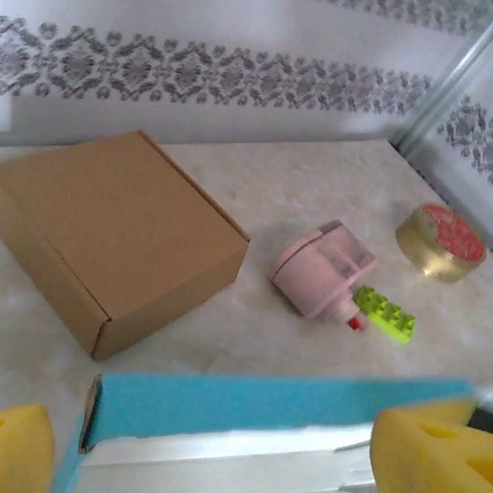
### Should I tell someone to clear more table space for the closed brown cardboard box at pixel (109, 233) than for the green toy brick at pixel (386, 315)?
Yes.

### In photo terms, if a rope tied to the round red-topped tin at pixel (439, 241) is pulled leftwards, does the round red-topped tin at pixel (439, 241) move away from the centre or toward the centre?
Toward the centre.

